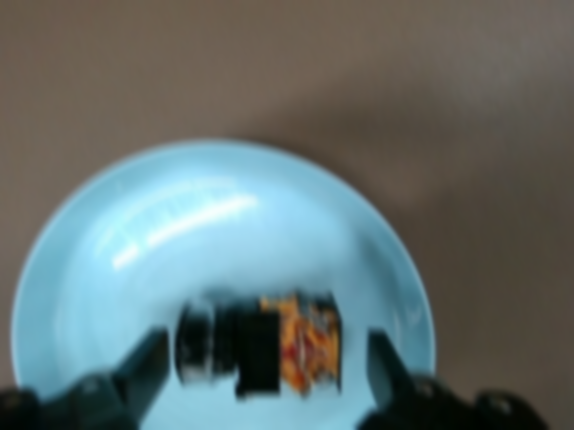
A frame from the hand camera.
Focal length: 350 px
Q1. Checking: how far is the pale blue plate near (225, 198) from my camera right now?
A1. 15.3 cm

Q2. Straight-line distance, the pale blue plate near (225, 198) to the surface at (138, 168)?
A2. 3.8 cm

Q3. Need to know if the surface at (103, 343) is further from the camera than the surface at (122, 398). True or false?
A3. true

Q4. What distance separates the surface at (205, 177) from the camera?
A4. 15.0 cm

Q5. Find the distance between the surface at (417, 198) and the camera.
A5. 15.9 cm

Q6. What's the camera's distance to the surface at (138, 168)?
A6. 14.7 cm

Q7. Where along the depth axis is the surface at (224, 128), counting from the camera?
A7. 15.9 cm

